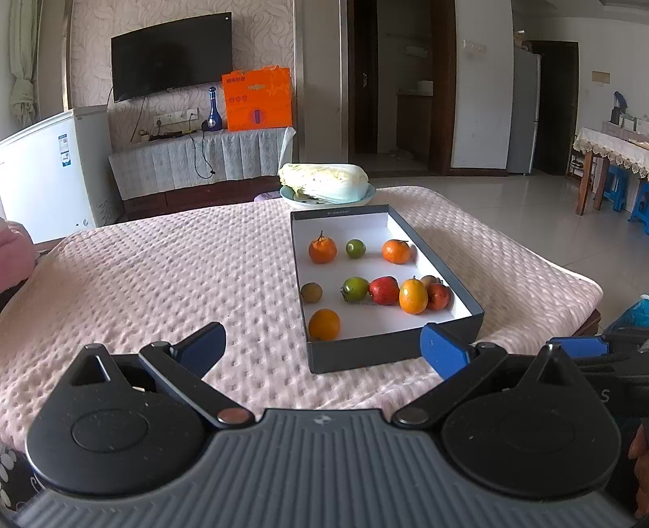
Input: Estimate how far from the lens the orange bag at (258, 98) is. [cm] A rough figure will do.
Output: 163 centimeters
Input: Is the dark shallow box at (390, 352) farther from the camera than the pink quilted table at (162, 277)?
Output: No
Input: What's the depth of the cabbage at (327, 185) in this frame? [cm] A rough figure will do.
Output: 61 centimeters
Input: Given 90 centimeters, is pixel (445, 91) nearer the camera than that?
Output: No
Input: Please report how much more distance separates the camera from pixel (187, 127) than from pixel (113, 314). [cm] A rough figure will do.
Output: 162 centimeters
